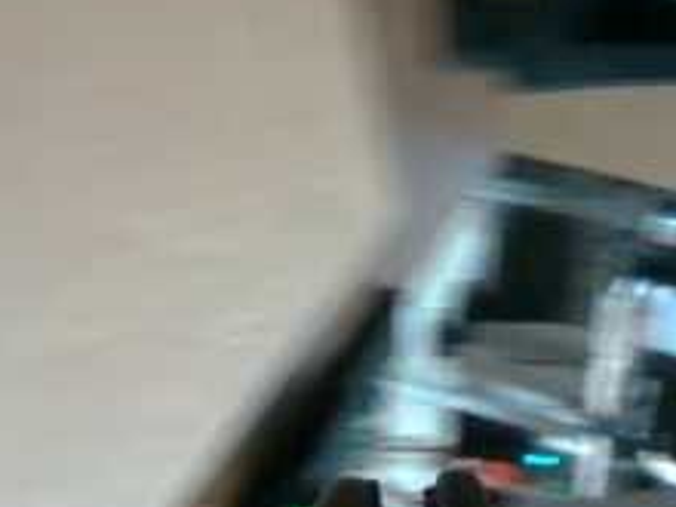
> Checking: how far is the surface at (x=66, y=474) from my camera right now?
Close to 219 millimetres.
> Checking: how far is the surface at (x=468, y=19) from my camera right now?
Close to 165 millimetres.
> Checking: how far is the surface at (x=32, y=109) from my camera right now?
Close to 180 millimetres.
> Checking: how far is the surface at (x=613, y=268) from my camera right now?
Close to 2334 millimetres.
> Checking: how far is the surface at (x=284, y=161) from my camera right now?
Close to 280 millimetres.
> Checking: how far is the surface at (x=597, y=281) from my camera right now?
Close to 2365 millimetres.
